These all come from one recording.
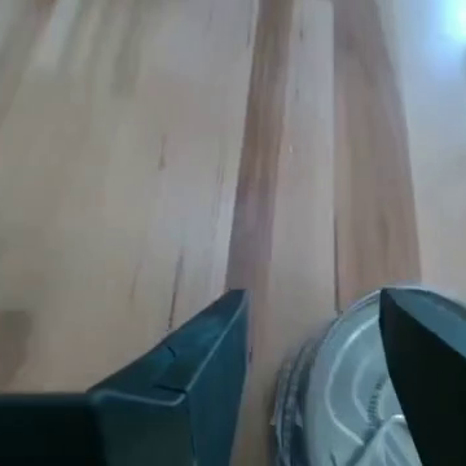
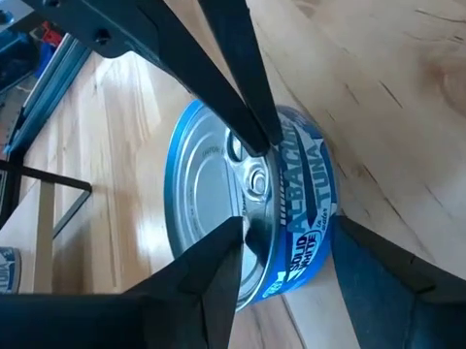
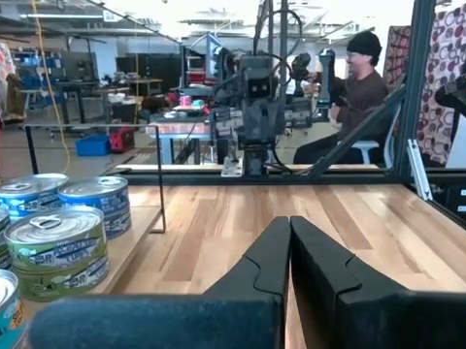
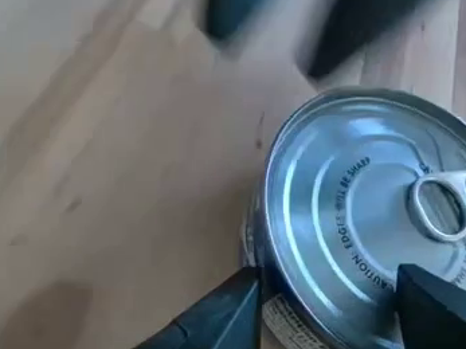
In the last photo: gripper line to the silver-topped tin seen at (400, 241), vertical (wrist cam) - up by 9mm
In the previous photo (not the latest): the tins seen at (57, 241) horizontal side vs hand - left
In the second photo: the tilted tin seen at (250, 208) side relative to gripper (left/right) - left
